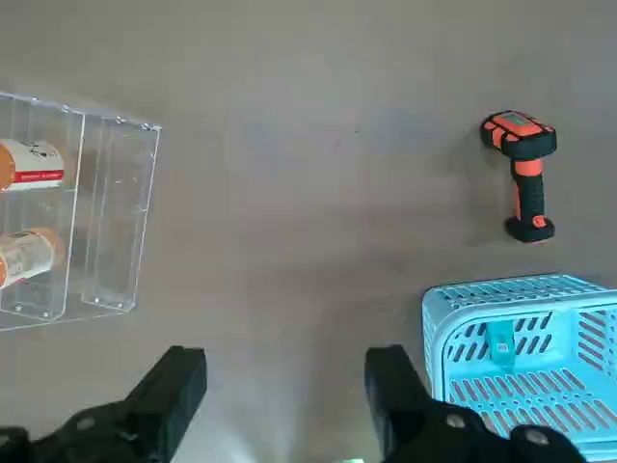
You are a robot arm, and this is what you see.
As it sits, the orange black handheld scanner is 9 centimetres tall.
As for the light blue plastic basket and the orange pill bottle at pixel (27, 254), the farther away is the light blue plastic basket.
